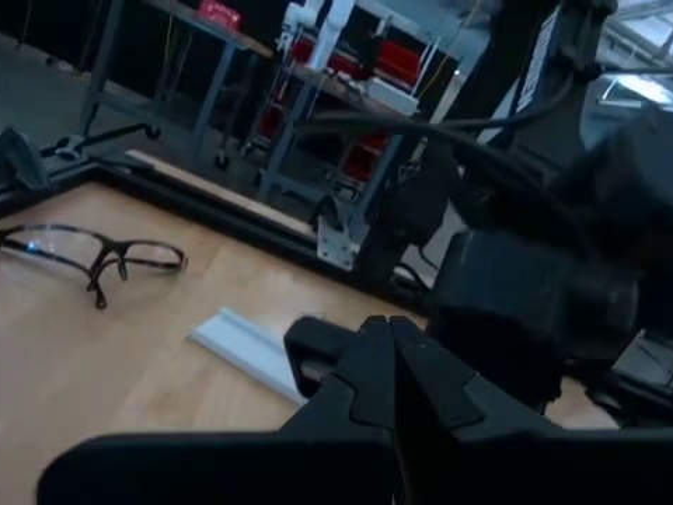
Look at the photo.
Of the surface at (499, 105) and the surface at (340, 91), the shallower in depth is the surface at (499, 105).
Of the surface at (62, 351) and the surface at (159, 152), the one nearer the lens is the surface at (62, 351).
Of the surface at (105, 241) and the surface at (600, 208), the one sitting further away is the surface at (105, 241).
